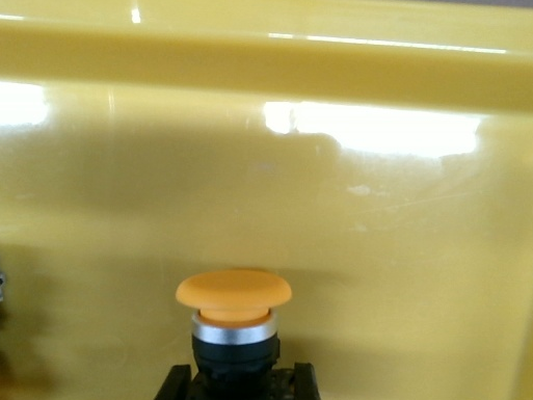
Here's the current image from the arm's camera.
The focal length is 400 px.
How long is the yellow-capped button at (232, 298), as best you can tell?
About 1.5 in, I think.

The yellow-capped button at (232, 298) — depth?
Depth: 5.1 in.

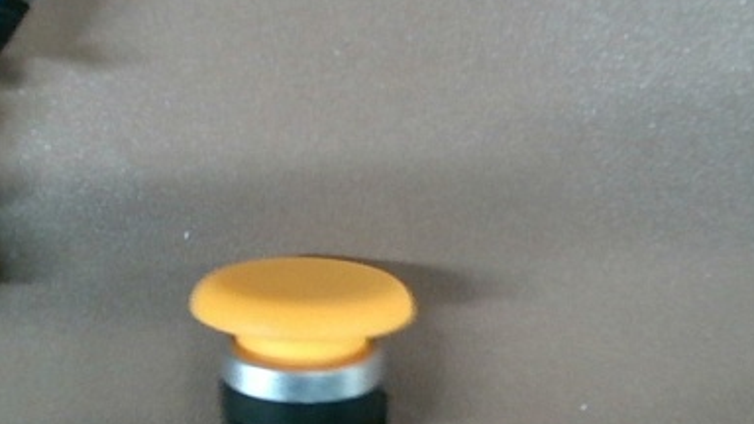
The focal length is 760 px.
The yellow-capped button at (301, 315) — depth?
Depth: 4.9 in.

